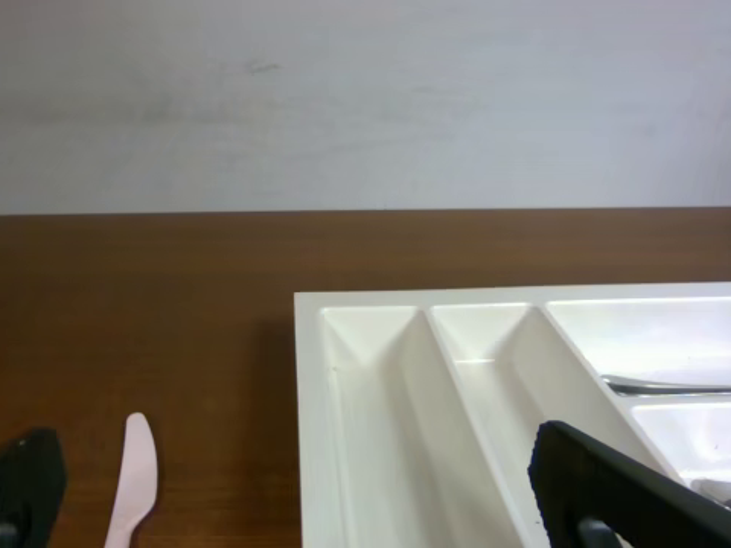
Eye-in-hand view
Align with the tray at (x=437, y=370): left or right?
right

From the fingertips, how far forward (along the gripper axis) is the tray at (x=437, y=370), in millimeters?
186 millimeters

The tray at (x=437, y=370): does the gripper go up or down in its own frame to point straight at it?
down

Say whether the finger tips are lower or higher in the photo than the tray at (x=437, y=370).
lower

